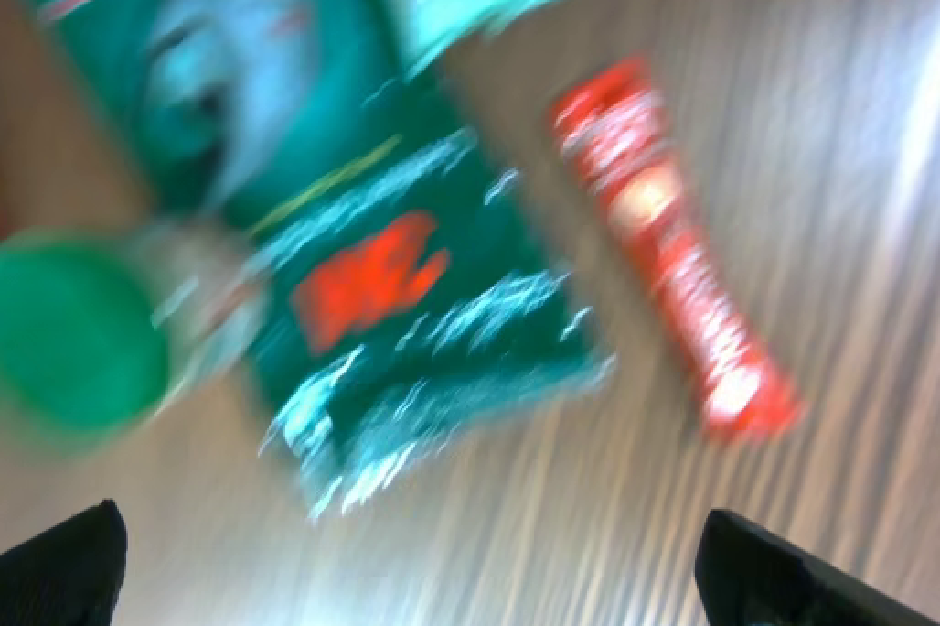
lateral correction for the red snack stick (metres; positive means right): +0.104
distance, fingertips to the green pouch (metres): 0.158
